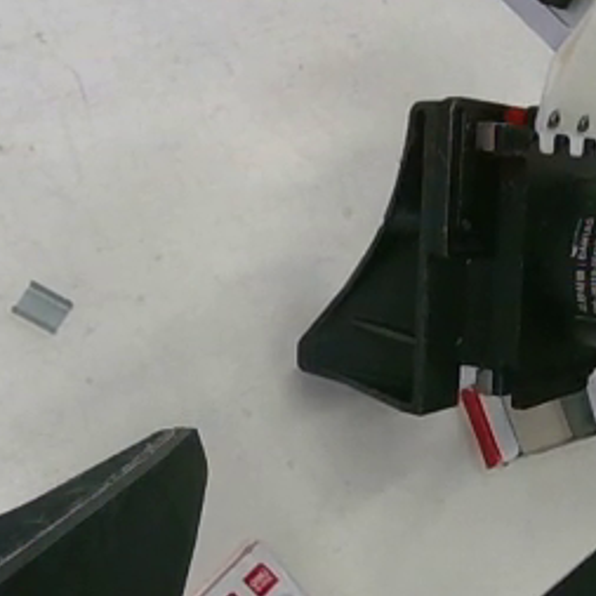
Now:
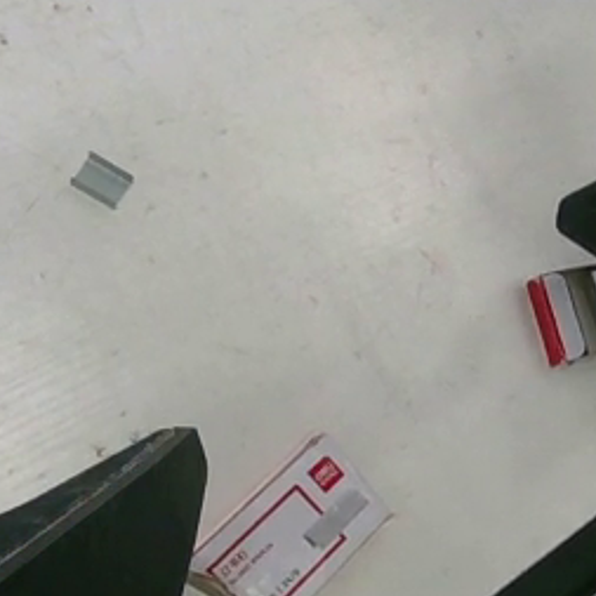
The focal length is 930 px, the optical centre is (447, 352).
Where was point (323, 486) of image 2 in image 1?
[258, 592]
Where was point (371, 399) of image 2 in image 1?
[304, 506]
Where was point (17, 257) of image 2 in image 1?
out of view
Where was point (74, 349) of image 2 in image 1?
[14, 469]
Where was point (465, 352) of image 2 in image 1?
[394, 457]
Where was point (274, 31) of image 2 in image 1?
[207, 164]
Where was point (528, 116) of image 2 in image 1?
hidden
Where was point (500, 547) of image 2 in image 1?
out of view
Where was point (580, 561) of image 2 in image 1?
out of view
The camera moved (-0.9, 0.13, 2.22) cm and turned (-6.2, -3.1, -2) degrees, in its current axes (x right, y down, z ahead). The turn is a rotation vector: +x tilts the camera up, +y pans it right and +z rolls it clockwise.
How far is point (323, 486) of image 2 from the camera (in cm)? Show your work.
Same point in image 1: (258, 592)
Lens distortion: small
With the camera's turn undone = (258, 592) rotated by (6.2, 3.1, 2) degrees = (307, 480)
Disparity in x = 307 - 323 = -16 px
Pixels from centre = 307 - 447 = -140 px
Depth = (focal length · move right - pixels from centre · move ahead) / disparity = (930 · (-0.9) - (-140) · 2.22) / (-16) = (-837 - (-310.8)) / (-16) = -526.2 / (-16) = 32.9 cm
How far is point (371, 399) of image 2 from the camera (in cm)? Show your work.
Same point in image 1: (304, 506)
Lens distortion: small
With the camera's turn undone = (304, 506) rotated by (6.2, 3.1, 2) degrees = (353, 399)
Disparity in x = 353 - 371 = -18 px
Pixels from centre = 353 - 447 = -94 px
Depth = (focal length · move right - pixels from centre · move ahead) / disparity = (930 · (-0.9) - (-94) · 2.22) / (-18) = (-837 - (-208.68)) / (-18) = -628.32 / (-18) = 34.9 cm
